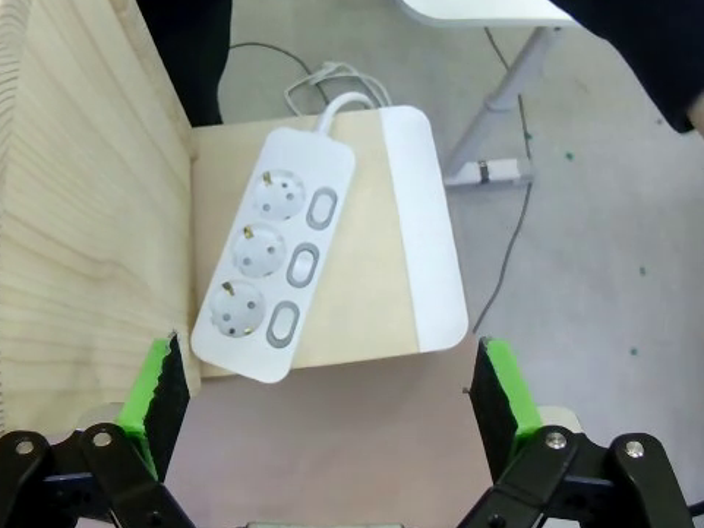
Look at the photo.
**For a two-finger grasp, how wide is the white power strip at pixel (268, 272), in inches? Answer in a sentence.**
A gripper closing on the white power strip at pixel (268, 272) needs an opening of about 2.7 inches.

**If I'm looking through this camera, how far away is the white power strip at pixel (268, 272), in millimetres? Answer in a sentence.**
The white power strip at pixel (268, 272) has a depth from the camera of 354 millimetres.

